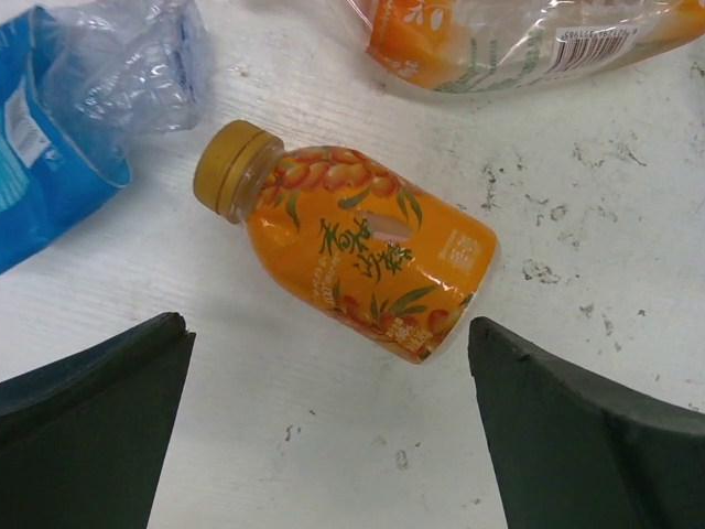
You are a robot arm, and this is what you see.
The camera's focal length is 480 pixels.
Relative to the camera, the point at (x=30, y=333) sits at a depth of 0.218 m.
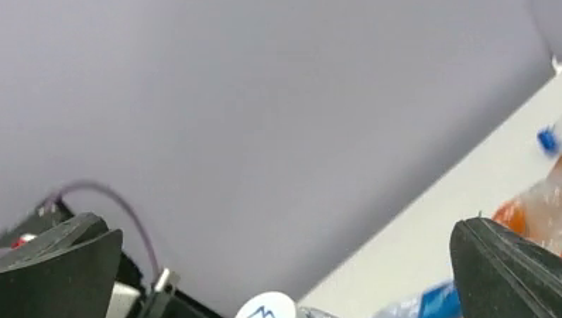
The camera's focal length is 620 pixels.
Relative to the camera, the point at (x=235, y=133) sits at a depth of 0.879 m.
